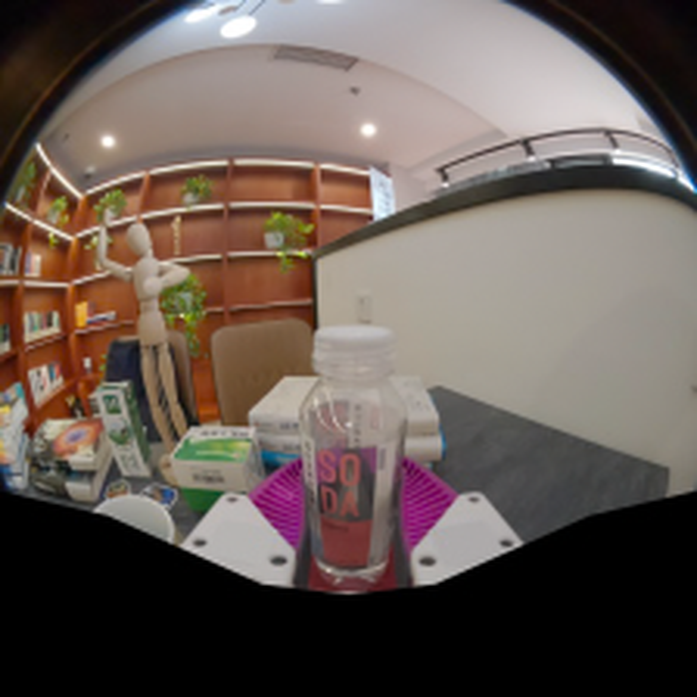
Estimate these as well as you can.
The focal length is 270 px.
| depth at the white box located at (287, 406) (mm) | 339 |
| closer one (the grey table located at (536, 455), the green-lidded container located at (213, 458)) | green-lidded container |
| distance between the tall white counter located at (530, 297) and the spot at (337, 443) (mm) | 428 |
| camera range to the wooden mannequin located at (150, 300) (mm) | 243 |
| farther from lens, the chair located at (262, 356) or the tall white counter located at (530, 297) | chair |
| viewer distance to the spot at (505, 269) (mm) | 407 |
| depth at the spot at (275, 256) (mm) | 2233 |
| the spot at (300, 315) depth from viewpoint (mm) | 2426 |
